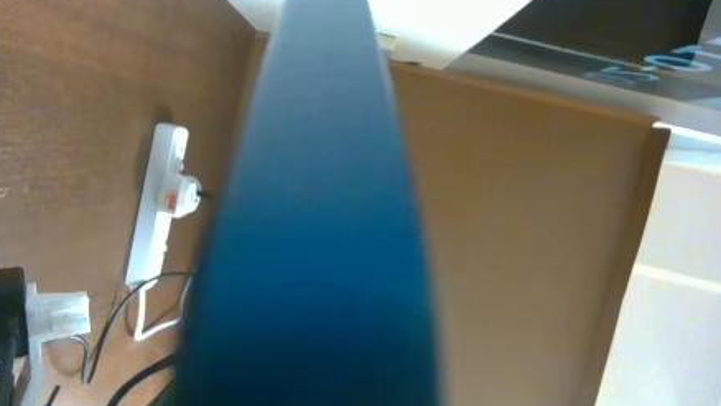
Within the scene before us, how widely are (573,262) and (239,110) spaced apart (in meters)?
0.698

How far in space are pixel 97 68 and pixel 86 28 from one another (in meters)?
0.041

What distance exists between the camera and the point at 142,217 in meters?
0.631

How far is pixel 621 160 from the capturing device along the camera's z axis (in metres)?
1.030

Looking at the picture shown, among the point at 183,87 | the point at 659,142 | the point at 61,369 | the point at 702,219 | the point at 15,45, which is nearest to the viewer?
the point at 15,45

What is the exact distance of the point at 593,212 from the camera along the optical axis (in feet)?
3.385

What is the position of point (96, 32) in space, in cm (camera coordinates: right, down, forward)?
(-22.6, -14.6, 44.1)

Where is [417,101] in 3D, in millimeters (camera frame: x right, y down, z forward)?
(107, -195, 1026)

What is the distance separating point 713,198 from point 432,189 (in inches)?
80.24

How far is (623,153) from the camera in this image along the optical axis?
1030 millimetres

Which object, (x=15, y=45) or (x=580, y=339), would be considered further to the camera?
(x=580, y=339)

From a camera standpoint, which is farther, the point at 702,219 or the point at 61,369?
the point at 702,219

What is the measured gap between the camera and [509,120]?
40.48 inches

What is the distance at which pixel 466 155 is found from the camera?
3.377ft

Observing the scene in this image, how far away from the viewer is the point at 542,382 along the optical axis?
1053 millimetres

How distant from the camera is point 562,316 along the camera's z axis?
1043 millimetres

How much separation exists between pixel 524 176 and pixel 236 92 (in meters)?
0.560

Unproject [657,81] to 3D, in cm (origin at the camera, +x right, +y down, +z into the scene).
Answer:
(48.3, -19.9, 88.5)

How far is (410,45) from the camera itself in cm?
85.9

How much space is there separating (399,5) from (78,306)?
1.611 feet

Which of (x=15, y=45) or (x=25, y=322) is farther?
(x=15, y=45)

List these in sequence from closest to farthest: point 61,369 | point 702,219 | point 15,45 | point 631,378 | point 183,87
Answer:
1. point 15,45
2. point 61,369
3. point 183,87
4. point 702,219
5. point 631,378

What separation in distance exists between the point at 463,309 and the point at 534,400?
0.225 metres
